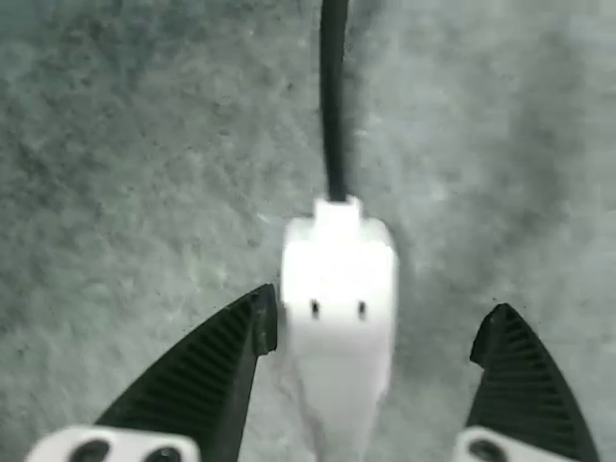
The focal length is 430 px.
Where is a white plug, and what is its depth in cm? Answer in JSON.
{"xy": [339, 274], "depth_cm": 10.5}
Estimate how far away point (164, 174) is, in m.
0.116
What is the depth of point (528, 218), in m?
0.120
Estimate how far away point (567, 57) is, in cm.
10.3
